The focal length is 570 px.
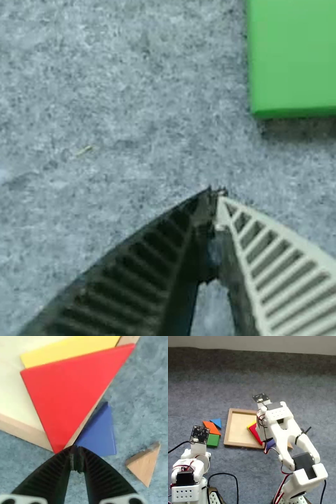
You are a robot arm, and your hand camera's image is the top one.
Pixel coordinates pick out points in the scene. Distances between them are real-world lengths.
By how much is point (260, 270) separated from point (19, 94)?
0.286ft

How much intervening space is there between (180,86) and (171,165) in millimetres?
20

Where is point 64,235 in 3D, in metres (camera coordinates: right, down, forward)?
(-0.026, 0.017, 0.151)

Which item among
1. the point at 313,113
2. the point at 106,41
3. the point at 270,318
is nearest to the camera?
the point at 270,318

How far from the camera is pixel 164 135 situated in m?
0.14

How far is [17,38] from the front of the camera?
0.517ft

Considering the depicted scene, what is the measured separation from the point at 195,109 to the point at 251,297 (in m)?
0.06

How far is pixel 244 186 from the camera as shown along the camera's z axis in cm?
13.8

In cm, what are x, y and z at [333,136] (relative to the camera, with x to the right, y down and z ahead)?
(3.9, -0.7, 13.3)

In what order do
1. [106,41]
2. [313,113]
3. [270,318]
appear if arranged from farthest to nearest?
[106,41] → [313,113] → [270,318]

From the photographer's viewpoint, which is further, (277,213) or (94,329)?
(277,213)

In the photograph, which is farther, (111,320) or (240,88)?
(240,88)

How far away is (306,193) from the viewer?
0.440ft

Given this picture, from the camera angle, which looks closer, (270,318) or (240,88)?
(270,318)

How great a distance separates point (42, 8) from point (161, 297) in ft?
0.30

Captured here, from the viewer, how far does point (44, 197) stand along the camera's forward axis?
0.502 feet

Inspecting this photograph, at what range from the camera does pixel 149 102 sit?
0.15 meters

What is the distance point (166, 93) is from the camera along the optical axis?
145 mm

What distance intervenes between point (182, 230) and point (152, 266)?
12 millimetres

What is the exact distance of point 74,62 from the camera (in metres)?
0.15

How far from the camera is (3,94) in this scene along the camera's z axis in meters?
0.16

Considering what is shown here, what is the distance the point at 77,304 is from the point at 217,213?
1.41 inches

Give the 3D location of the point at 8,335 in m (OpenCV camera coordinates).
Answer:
(-0.039, 0.041, 0.154)
